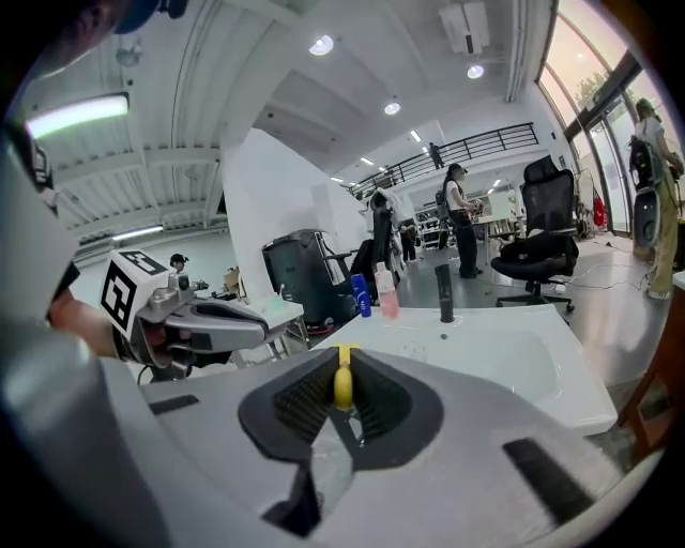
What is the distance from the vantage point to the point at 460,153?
3.90 meters

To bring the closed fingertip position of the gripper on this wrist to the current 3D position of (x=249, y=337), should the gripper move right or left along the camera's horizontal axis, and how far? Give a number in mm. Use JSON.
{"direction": "left", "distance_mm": 90}

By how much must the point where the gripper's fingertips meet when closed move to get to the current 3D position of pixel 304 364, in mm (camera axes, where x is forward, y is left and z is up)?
(-23, 17, -3)

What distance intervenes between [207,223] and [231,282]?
232.9cm

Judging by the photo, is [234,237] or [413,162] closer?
[234,237]

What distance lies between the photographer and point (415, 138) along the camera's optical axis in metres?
4.32

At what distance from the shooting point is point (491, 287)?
1501 millimetres

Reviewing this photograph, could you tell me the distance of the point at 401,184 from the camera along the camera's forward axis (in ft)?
17.38

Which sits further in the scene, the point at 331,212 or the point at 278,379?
the point at 331,212

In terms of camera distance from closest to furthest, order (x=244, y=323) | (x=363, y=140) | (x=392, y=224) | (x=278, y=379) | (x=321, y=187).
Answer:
(x=278, y=379) < (x=244, y=323) < (x=392, y=224) < (x=321, y=187) < (x=363, y=140)

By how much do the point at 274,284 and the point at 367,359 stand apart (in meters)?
1.86

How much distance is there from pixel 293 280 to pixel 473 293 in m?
1.99

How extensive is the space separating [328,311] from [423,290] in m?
1.41

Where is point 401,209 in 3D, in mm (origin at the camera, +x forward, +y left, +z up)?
(1206, -447, 474)

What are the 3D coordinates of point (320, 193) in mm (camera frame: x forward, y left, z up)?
(2499, 420, 1245)

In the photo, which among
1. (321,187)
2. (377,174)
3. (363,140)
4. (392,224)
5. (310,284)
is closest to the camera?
(392,224)

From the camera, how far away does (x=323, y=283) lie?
1.67 metres

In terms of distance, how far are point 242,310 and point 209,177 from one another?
309.8cm

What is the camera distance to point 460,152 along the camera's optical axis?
151.89 inches

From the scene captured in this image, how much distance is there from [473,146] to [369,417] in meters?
6.65

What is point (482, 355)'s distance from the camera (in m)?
0.35

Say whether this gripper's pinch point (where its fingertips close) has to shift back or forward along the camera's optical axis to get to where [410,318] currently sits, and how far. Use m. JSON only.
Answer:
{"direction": "forward", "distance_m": 0.444}

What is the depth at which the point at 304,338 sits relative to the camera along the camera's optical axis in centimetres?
97.8

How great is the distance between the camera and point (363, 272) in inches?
53.24

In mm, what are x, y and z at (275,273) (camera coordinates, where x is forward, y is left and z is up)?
(1690, 776, -55)

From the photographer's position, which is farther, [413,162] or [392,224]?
[413,162]

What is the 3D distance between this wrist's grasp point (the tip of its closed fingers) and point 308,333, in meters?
1.60
